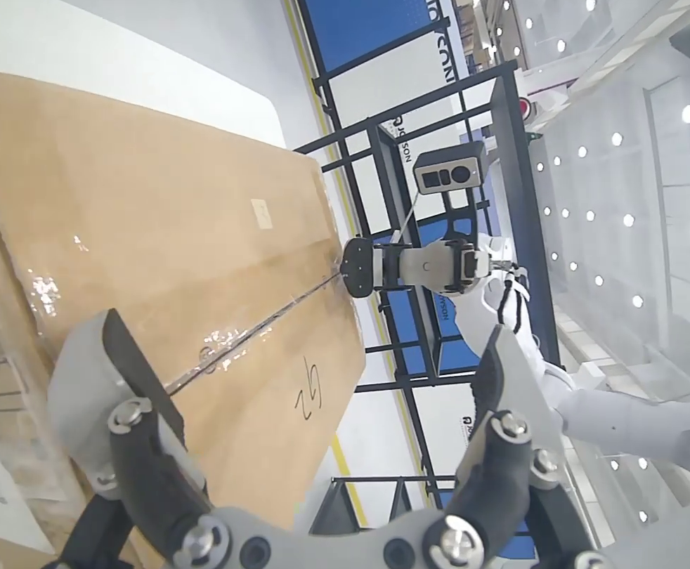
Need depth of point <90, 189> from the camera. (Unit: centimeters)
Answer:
11.7 cm
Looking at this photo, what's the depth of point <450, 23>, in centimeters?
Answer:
267.8 cm
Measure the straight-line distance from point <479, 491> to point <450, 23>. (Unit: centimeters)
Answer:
339.7 cm
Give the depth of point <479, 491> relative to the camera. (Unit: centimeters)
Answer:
6.4 cm
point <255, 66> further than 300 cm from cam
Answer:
No
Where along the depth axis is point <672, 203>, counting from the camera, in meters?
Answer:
4.028 m
